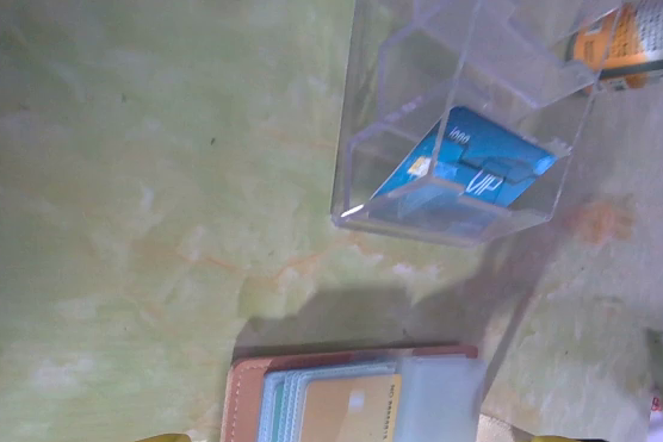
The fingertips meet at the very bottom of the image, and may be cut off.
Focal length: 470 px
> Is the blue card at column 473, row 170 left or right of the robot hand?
Looks like right.
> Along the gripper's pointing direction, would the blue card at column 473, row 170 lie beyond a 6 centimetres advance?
Yes
